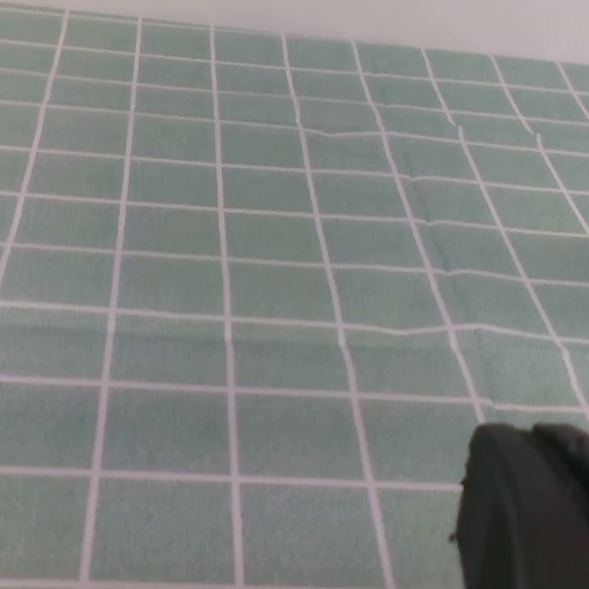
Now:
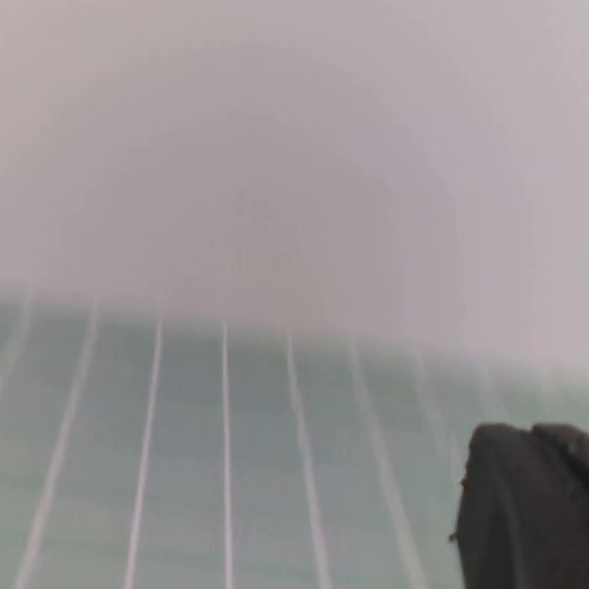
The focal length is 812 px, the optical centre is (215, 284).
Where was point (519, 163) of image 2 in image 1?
out of view
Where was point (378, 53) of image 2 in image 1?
out of view
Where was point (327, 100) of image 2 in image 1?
out of view
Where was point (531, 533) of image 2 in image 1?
on the gripper
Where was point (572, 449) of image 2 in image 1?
on the gripper
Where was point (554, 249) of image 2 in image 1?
out of view
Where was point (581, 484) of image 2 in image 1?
on the gripper
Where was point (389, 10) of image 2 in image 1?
out of view
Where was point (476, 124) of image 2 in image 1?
out of view
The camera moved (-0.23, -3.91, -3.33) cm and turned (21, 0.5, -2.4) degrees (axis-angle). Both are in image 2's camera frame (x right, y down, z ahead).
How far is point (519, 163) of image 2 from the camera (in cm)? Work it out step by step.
Same point in image 1: out of view, so can't triangulate
Estimated depth ≈ 55.1 cm
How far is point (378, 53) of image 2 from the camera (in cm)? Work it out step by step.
Same point in image 1: out of view, so can't triangulate
Estimated depth ≈ 52.4 cm
